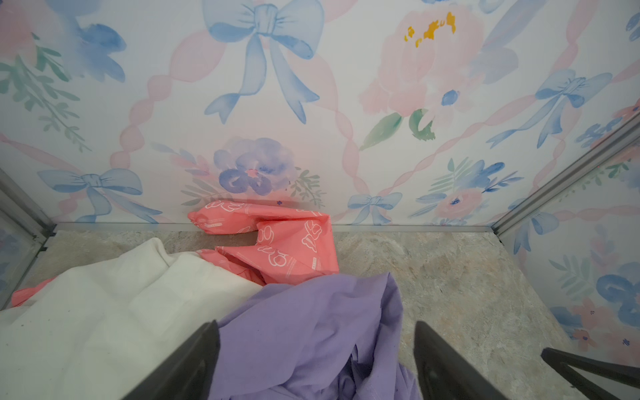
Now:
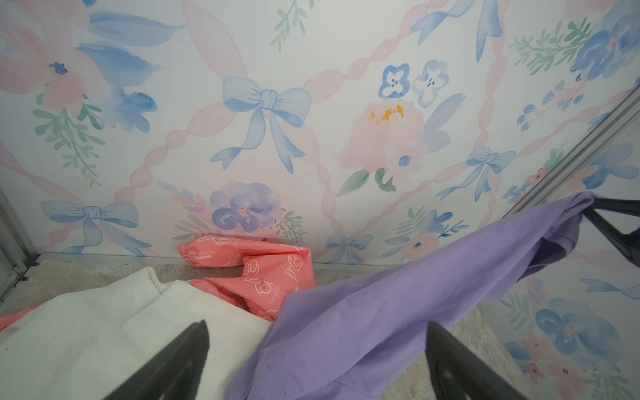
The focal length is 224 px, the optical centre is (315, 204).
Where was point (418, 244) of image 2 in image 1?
[456, 201]
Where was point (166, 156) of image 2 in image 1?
[153, 111]
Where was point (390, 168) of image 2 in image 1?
[429, 109]
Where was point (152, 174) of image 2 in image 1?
[143, 134]
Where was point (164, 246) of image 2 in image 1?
[175, 212]
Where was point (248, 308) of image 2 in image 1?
[263, 278]
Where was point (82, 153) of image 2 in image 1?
[58, 113]
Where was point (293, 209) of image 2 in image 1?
[309, 167]
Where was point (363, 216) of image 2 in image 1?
[391, 172]
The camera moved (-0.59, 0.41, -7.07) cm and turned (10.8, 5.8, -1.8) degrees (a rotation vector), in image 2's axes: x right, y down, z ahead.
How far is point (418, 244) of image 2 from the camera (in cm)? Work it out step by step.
Match in image 1: (456, 201)
Lens distortion: small
With the camera's turn undone = (456, 201) rotated by (-10.8, -5.8, 1.8) degrees = (427, 247)
Disparity in x = 427 − 418 = 9 px, too small to triangulate
Estimated depth ≈ 72.8 cm
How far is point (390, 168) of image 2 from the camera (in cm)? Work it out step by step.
Match in image 1: (429, 109)
Lens distortion: small
With the camera's turn undone = (429, 109) rotated by (-10.8, -5.8, 1.8) degrees = (398, 161)
Disparity in x = 398 − 390 = 8 px, too small to triangulate
Estimated depth ≈ 51.5 cm
